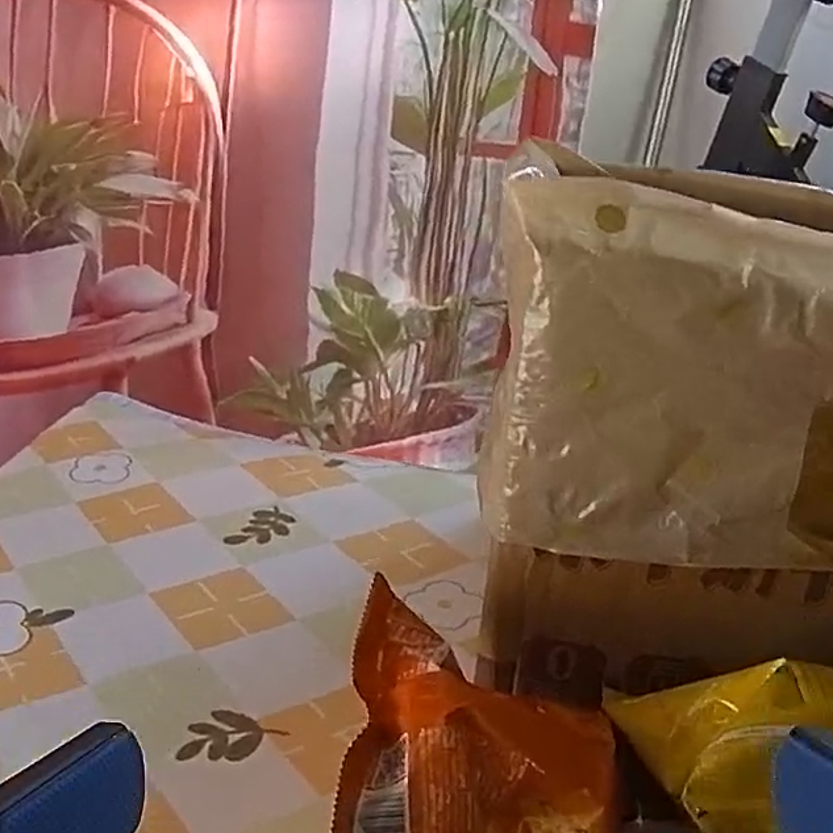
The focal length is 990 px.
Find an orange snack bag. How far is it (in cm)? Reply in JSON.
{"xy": [477, 791], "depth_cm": 30.3}
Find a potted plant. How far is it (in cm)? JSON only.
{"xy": [1, 208], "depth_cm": 78.9}
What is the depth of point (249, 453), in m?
0.622
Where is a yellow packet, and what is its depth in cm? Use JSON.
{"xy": [711, 778], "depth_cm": 29.7}
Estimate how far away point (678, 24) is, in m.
1.489
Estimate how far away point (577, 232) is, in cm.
32.7
